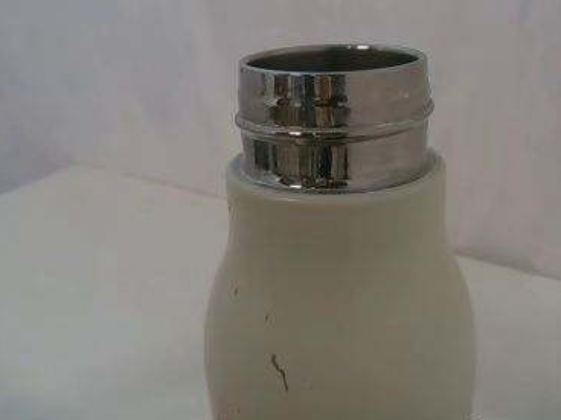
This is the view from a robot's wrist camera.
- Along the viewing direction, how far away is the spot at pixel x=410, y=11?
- Depth: 438mm.
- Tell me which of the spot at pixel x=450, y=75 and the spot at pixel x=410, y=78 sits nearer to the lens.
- The spot at pixel x=410, y=78, by the look of it.
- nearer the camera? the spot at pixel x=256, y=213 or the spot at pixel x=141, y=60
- The spot at pixel x=256, y=213, by the look of it.
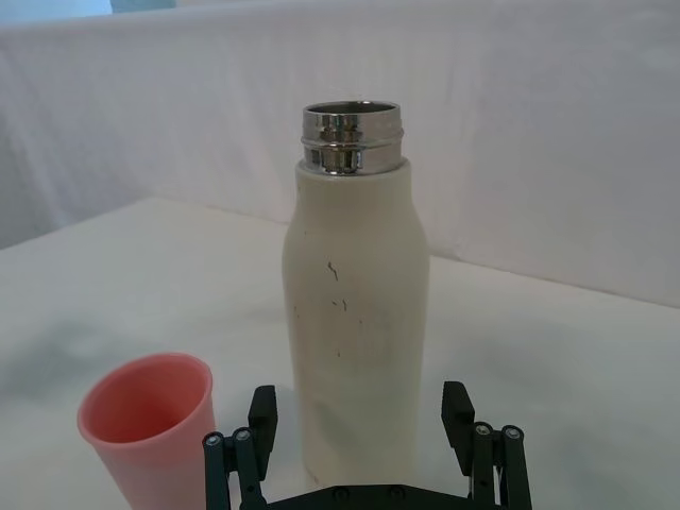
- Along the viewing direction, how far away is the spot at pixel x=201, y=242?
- Depth: 616mm.
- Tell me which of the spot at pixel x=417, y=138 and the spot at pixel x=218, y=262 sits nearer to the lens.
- The spot at pixel x=417, y=138, by the look of it.
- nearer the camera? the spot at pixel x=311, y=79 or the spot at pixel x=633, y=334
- The spot at pixel x=633, y=334, by the look of it.
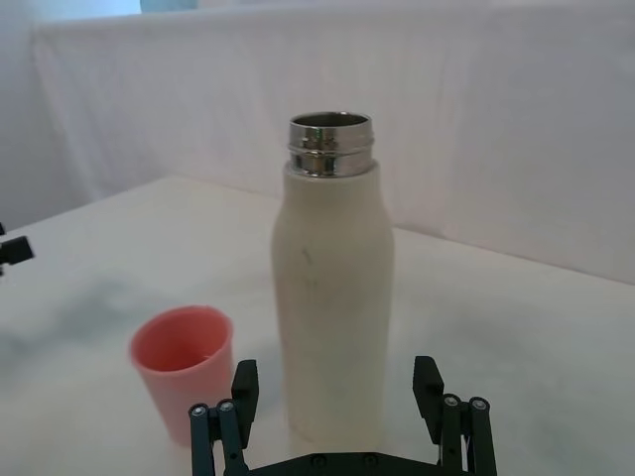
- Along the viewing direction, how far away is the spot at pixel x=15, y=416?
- Depth: 310mm.
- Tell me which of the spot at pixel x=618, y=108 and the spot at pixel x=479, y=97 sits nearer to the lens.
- The spot at pixel x=618, y=108, by the look of it.
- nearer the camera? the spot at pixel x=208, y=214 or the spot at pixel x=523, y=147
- The spot at pixel x=523, y=147, by the look of it.
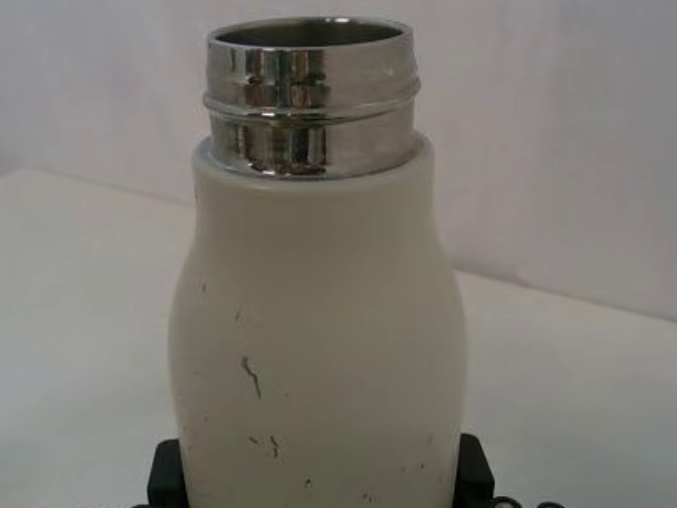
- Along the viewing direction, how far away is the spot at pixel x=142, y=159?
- Depth: 632mm.
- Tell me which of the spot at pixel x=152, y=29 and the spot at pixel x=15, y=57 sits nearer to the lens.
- The spot at pixel x=152, y=29, by the look of it.
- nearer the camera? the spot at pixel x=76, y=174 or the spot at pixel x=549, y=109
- The spot at pixel x=549, y=109, by the look of it.
